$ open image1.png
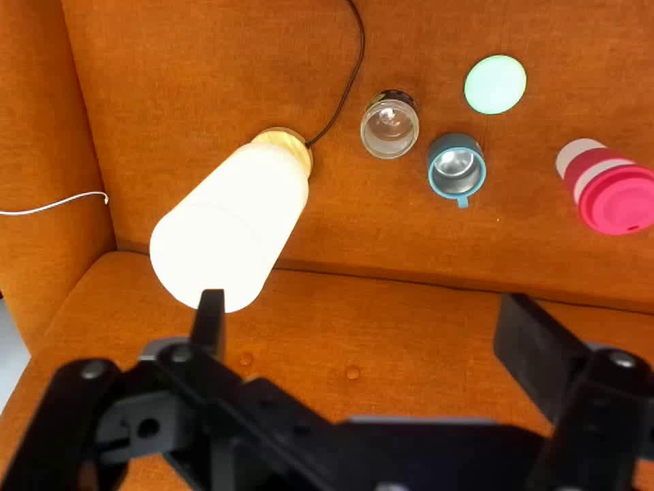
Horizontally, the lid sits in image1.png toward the right.
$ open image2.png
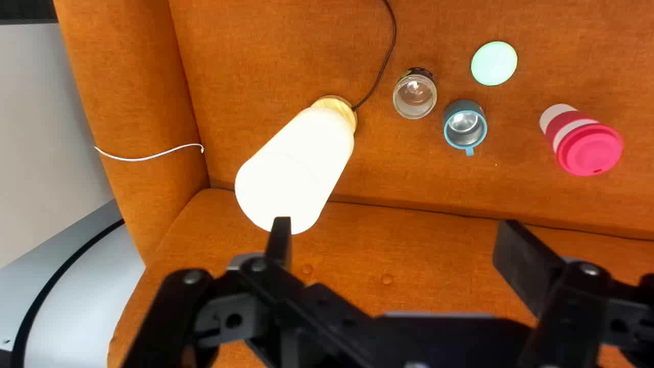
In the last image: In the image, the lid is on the right.
